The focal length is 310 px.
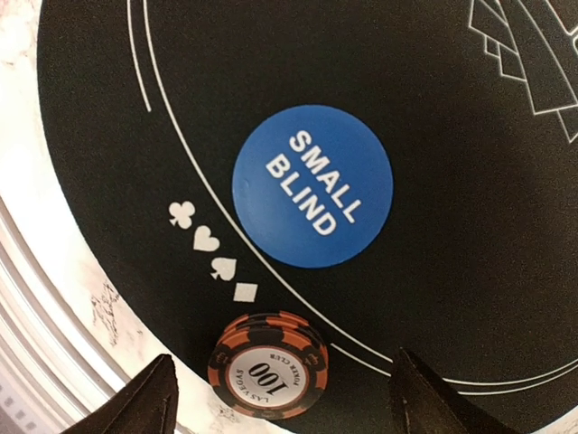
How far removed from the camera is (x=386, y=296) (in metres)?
0.10

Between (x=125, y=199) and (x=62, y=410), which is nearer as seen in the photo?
(x=125, y=199)

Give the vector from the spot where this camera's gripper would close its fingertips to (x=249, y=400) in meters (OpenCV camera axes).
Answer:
(-0.012, 0.012, 0.000)

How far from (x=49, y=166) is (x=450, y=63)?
0.15 m

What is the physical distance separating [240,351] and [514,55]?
147 millimetres

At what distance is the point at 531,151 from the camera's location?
9.2 centimetres

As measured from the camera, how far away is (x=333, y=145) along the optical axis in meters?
0.09

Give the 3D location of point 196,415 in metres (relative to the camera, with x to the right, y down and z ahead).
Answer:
(-0.036, 0.086, 0.111)

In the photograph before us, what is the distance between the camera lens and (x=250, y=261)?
98 mm

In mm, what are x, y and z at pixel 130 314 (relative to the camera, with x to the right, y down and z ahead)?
(-57, 37, 103)

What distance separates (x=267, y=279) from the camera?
9.8 centimetres

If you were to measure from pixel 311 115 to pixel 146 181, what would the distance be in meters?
0.06

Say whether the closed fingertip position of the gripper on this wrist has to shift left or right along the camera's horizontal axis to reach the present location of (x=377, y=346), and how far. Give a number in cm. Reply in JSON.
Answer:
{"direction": "right", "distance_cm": 3.4}

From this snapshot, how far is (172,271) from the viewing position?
0.10 metres

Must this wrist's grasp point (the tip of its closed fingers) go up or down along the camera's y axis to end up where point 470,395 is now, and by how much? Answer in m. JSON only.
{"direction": "down", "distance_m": 0.030}

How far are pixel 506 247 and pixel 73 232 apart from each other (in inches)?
6.42

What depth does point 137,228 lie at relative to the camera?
97 mm

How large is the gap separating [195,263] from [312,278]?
3.8 cm

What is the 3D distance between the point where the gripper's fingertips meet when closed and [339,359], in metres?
0.02

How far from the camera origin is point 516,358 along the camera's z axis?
0.10m

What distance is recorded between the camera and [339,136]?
8.9cm

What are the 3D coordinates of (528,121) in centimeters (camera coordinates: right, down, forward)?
(9.5, -3.6, 9.0)

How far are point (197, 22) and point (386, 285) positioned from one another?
108mm

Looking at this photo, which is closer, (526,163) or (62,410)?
(526,163)
